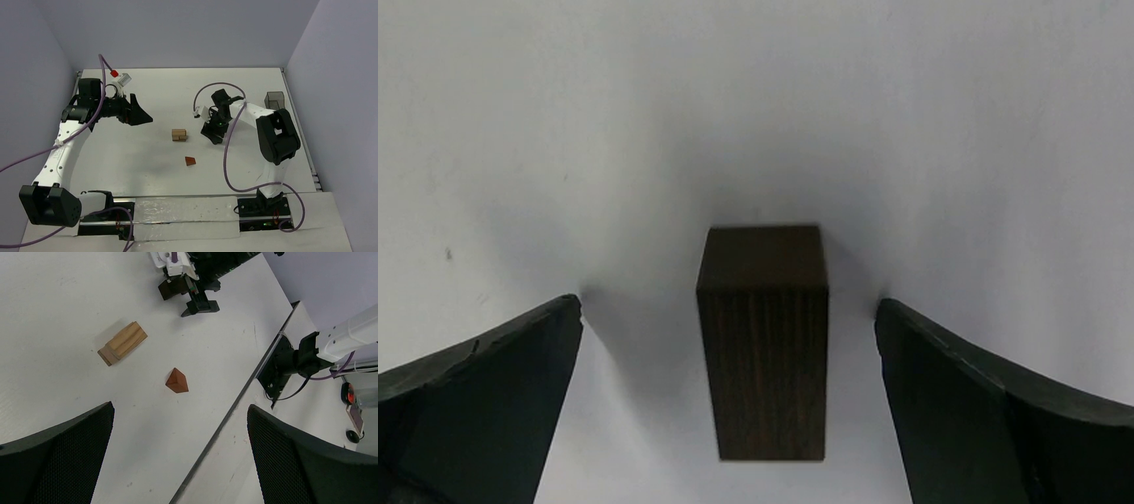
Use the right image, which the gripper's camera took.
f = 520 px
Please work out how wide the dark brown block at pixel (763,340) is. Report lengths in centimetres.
Close to 2.8 cm.
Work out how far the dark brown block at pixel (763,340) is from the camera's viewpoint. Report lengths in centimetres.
I'd say 11.9 cm.
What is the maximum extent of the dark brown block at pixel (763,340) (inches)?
Around 2.5 in, longest side.
